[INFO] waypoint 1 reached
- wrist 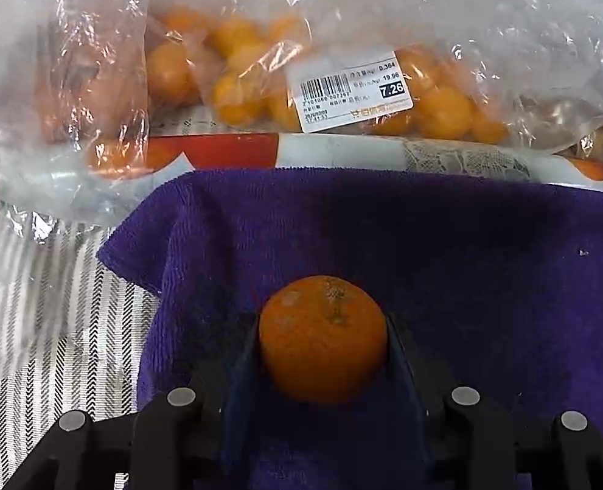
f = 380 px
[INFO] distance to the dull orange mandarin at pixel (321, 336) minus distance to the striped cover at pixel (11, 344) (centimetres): -2.4
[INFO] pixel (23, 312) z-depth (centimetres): 13.3
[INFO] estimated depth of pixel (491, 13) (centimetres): 16.6
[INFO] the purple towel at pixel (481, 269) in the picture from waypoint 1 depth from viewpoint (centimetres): 15.2
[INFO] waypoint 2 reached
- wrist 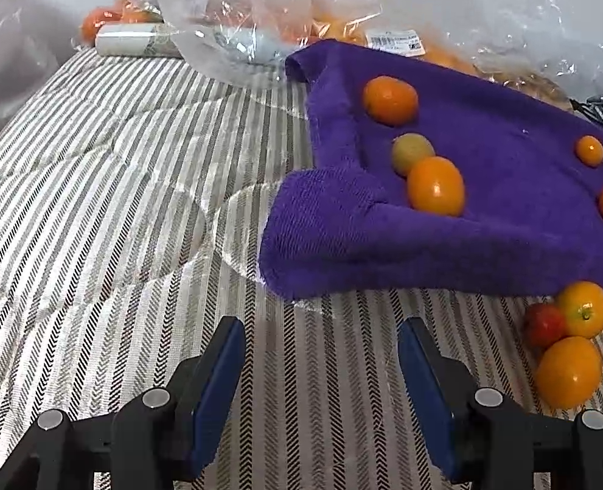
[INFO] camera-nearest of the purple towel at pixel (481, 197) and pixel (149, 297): pixel (149, 297)
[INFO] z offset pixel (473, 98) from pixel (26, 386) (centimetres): 18.8
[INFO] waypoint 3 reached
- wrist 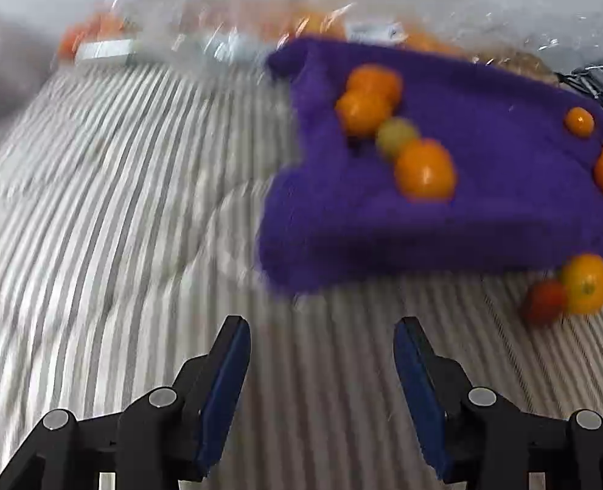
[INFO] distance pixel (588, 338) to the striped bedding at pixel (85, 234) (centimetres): 26.4
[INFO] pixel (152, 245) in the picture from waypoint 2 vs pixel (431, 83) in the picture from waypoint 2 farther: pixel (431, 83) in the picture from waypoint 2
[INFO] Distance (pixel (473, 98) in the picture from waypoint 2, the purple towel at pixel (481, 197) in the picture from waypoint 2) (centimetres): 13.3
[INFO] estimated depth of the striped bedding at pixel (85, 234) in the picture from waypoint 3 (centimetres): 16.5
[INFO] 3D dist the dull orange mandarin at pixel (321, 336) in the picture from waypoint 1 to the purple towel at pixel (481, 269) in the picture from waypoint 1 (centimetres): 9.0
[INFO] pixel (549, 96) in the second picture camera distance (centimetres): 36.0
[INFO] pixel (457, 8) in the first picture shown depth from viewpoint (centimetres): 16.6
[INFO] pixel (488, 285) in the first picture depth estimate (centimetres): 15.0
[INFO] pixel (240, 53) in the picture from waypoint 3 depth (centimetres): 27.7
